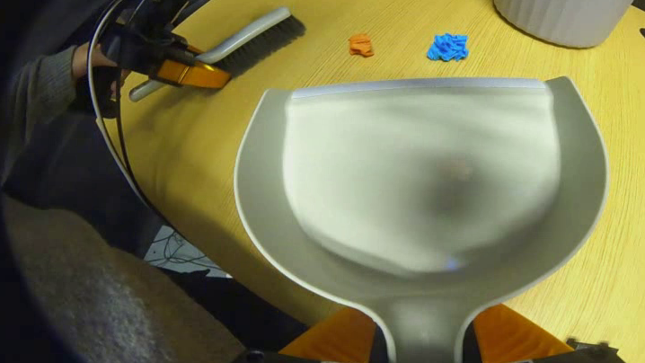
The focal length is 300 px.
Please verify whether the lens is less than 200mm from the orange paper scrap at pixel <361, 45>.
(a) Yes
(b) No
b
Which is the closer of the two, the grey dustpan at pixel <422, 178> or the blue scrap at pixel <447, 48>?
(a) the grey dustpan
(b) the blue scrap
a
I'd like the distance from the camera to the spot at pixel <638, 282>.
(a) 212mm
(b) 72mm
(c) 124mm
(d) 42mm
c
